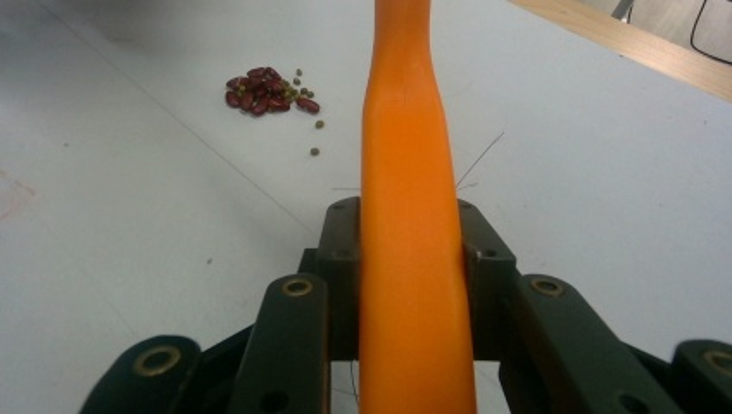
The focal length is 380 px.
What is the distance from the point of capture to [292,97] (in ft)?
0.836

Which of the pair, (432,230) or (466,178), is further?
(466,178)

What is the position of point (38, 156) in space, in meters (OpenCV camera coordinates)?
(-0.191, -0.030, 0.218)

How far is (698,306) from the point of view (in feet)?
0.650

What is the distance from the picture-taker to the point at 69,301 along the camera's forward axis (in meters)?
0.176

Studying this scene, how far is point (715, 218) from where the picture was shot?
23.1 cm

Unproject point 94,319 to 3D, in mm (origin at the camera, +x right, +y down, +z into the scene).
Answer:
(-125, 53, 172)

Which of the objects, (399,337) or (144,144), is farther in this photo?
(144,144)

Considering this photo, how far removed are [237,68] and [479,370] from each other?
0.815 feet

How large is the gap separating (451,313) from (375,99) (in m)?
0.064

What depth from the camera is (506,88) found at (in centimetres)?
28.1

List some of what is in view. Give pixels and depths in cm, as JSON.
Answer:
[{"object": "orange brush handle", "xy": [410, 226], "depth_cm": 8.5}]

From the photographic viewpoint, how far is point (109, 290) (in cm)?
18.0

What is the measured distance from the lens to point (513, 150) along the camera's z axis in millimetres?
248

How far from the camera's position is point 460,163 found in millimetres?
239

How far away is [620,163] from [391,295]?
9.57 inches

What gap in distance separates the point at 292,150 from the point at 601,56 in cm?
27.3

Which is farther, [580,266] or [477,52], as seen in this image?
[477,52]
